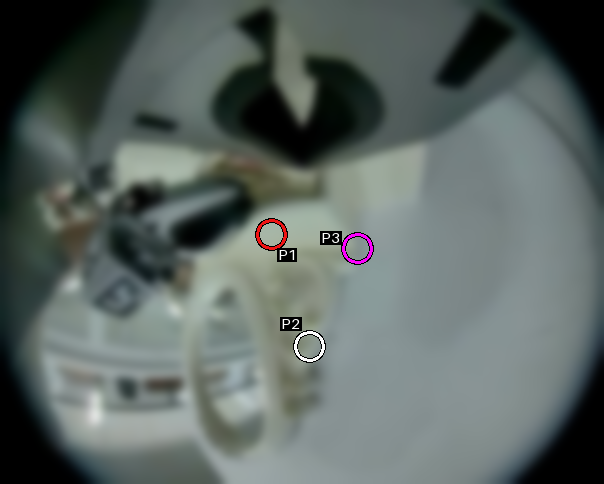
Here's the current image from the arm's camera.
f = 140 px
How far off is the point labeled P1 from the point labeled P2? The distance is about 200 mm.
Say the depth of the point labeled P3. 248 mm or so.
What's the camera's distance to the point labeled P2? About 208 mm from the camera.
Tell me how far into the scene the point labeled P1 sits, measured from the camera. Depth: 236 mm.
